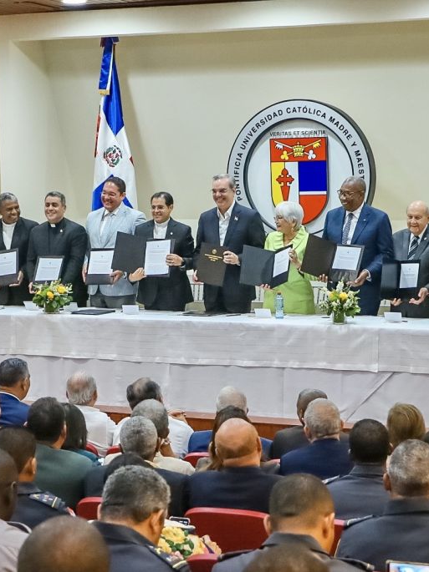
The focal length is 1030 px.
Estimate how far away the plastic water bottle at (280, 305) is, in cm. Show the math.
Edge pixels: (279, 292), (279, 318)
Real size ≈ 17.6 cm
Size in the image = 318 - 292 = 26 px
Depth = focal length * real size / size in the image = 1030 * 17.6 / 26 = 697.2 cm
